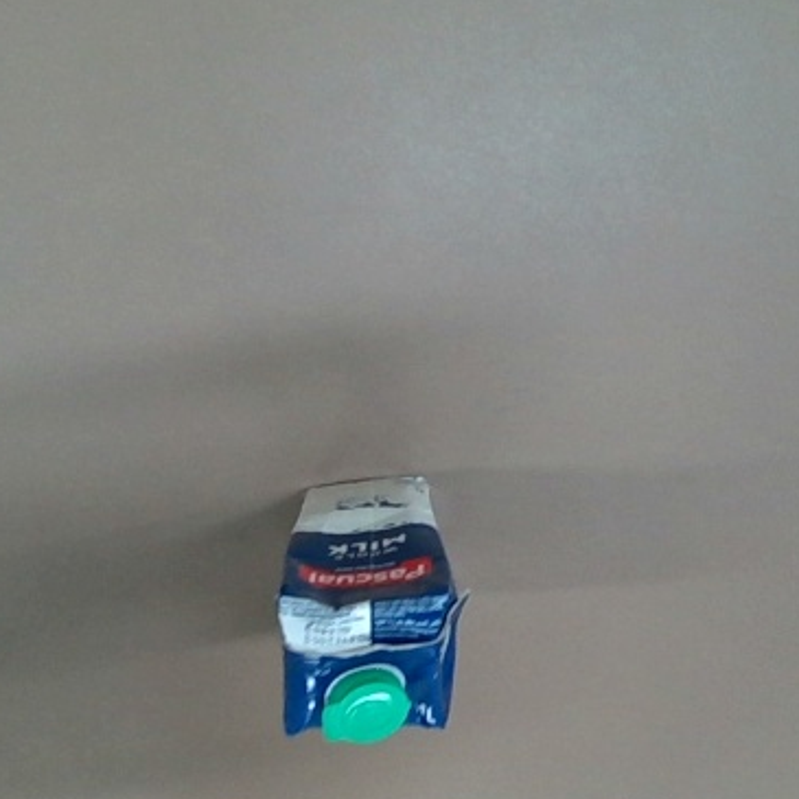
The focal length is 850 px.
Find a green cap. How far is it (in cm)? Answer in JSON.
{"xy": [366, 699], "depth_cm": 32.8}
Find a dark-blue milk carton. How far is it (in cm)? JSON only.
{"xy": [371, 605], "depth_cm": 32.3}
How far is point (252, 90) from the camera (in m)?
0.447
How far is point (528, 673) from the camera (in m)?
0.561
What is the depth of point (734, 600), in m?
0.550
